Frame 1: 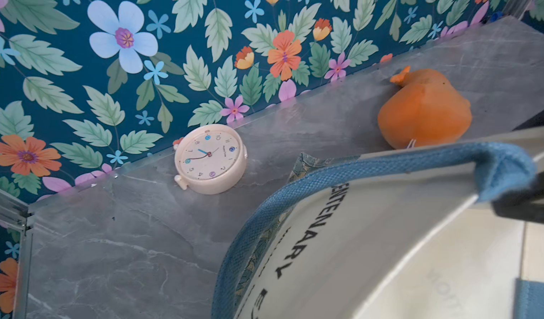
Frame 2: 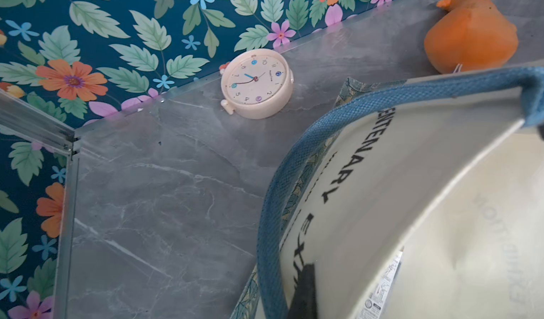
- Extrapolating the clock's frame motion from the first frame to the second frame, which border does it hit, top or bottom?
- top
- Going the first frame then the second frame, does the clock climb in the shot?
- yes
